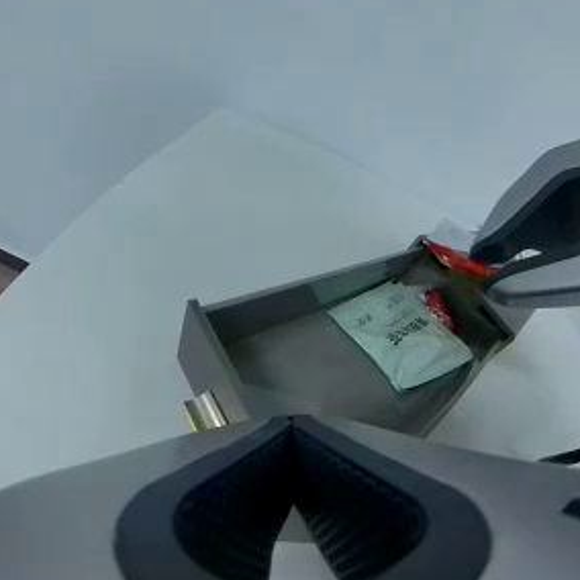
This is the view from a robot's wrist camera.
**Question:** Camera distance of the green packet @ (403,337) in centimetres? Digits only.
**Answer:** 22.6

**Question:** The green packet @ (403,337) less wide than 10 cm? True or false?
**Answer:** true

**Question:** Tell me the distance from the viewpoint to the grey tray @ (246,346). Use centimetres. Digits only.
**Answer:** 18.8

